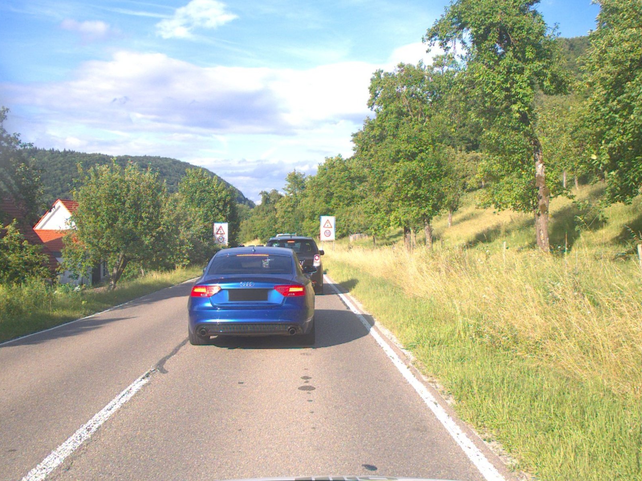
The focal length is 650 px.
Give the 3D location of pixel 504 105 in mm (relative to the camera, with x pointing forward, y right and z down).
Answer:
(16059, 4548, -3179)

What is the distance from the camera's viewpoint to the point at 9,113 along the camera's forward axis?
579 inches

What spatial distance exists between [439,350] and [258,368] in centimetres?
241

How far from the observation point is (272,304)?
8.47 m

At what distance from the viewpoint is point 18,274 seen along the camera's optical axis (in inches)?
1266

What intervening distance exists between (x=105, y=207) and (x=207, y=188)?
105 ft

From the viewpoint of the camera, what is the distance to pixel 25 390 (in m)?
6.64

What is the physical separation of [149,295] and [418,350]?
1304 centimetres

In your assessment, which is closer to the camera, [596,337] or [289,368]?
[596,337]

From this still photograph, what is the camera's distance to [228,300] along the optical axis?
330 inches

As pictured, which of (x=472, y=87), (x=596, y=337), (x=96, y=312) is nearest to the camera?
(x=596, y=337)

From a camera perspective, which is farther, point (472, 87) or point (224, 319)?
point (472, 87)

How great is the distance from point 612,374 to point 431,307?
240 inches

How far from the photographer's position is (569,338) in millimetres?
7169

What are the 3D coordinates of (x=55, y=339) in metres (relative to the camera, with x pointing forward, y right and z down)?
(10.42, -4.28, 1.53)

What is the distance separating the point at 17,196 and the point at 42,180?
2.27 meters

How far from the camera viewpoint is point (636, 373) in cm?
580

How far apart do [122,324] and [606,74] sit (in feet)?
32.2

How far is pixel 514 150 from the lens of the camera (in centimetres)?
1600

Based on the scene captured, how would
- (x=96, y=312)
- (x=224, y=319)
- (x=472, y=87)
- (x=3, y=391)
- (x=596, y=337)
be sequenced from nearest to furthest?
(x=3, y=391)
(x=596, y=337)
(x=224, y=319)
(x=96, y=312)
(x=472, y=87)

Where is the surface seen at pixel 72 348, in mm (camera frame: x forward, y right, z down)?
(9436, -3638, 1514)

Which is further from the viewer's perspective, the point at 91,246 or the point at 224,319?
the point at 91,246

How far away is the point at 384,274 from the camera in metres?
20.6
